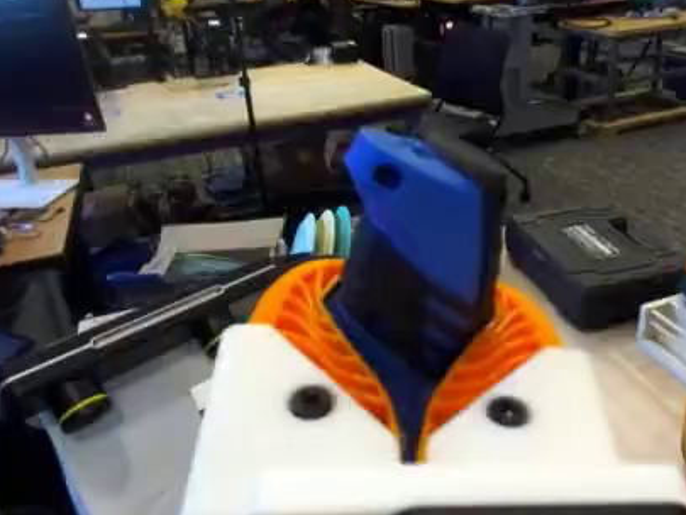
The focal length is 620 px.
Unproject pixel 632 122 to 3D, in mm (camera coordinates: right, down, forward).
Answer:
(2059, -958, 4202)

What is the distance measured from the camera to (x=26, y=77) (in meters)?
1.250

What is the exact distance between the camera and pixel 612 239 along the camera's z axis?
0.805 metres

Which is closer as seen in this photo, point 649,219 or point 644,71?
point 649,219

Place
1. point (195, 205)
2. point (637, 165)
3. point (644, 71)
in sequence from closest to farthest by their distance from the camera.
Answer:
point (195, 205) → point (637, 165) → point (644, 71)

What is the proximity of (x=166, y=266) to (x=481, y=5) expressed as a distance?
4148 millimetres

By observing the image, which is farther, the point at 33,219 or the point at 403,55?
the point at 403,55

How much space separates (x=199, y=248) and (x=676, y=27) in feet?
14.590

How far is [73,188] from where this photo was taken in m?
1.331

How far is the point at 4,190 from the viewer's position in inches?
53.15

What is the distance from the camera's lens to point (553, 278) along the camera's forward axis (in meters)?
0.780

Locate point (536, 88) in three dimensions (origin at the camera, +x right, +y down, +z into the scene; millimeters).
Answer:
(1612, -1410, 4997)

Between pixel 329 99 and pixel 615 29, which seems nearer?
pixel 329 99

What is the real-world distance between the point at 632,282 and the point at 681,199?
2.813 metres

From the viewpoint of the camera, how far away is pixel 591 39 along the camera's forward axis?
454.1 centimetres

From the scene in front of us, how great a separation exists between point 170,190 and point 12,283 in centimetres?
168.9

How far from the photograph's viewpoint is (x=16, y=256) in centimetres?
106.1

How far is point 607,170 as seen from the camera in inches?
139.10

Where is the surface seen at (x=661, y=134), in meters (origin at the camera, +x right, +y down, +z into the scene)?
(2.171, -0.838, 4.016)

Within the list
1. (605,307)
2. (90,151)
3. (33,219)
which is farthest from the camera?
(90,151)

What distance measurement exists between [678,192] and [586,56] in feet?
6.500

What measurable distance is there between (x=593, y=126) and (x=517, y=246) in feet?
12.341

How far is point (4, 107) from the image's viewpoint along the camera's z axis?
1286 mm
